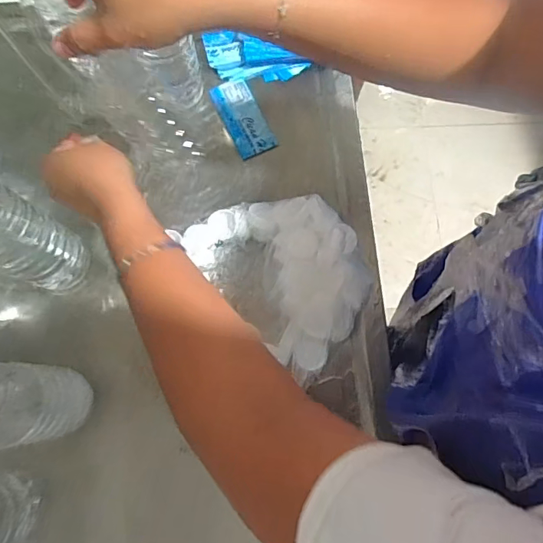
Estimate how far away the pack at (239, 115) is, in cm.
53.8
